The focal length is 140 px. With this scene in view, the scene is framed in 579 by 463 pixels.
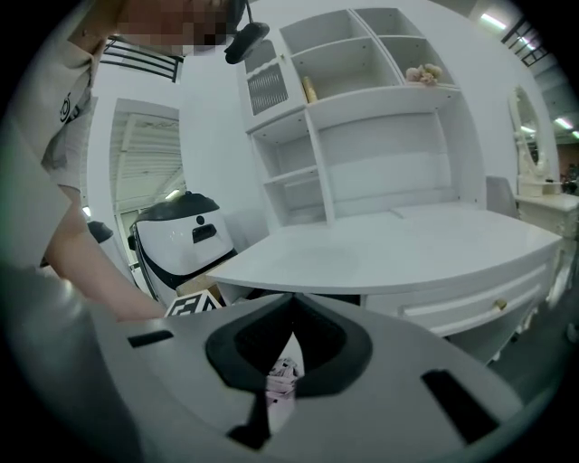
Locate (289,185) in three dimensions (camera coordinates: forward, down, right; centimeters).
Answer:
(81.2, -25.8, -1.0)

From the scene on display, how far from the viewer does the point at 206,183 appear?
3.695ft

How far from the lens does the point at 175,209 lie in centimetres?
59.3

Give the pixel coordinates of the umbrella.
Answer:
(282,375)

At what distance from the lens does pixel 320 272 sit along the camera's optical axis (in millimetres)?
254

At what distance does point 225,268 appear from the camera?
0.372 metres

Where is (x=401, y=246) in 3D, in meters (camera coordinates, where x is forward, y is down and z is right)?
(0.265, 0.043, 0.258)

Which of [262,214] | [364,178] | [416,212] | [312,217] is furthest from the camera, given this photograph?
[262,214]

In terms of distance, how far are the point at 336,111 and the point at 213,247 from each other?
0.981m

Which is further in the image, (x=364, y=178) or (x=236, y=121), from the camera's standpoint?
(x=236, y=121)

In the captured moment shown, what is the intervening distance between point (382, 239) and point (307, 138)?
2.152ft

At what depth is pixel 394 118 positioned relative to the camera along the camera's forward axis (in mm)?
476

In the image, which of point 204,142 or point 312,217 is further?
point 204,142

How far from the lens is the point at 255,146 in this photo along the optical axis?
583 millimetres

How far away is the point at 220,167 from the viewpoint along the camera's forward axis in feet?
3.314

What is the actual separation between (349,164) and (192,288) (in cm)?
92.0

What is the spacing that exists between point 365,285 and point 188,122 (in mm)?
1922

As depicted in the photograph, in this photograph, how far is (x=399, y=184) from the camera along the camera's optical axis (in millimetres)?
569
